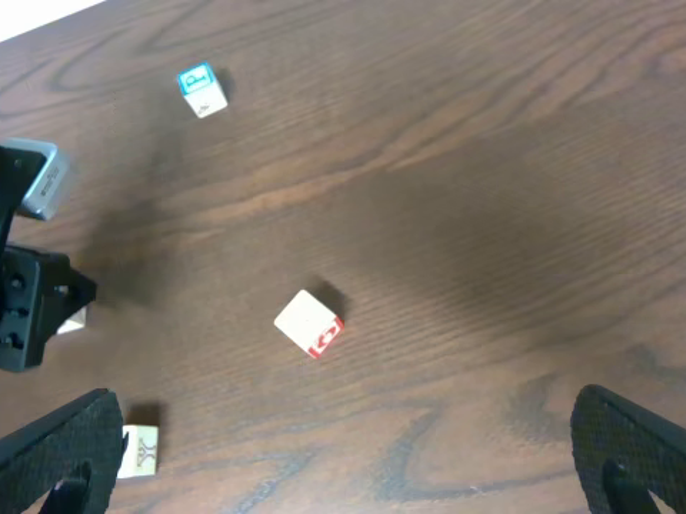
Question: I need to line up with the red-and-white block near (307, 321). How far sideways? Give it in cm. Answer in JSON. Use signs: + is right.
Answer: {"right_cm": -2.2}

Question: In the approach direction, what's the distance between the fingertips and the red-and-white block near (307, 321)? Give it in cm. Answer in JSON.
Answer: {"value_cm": 18.3}

